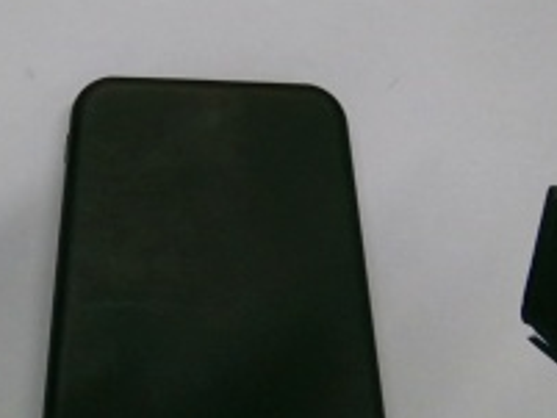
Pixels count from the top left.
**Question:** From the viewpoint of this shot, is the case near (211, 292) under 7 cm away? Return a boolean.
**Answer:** false

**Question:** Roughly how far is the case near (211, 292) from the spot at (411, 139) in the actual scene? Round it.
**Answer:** ~8 cm

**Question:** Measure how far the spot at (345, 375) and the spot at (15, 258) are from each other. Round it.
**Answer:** ~9 cm

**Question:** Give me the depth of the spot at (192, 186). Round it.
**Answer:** ~16 cm

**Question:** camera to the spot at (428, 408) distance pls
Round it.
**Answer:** ~16 cm

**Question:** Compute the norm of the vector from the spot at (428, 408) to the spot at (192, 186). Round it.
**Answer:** ~8 cm

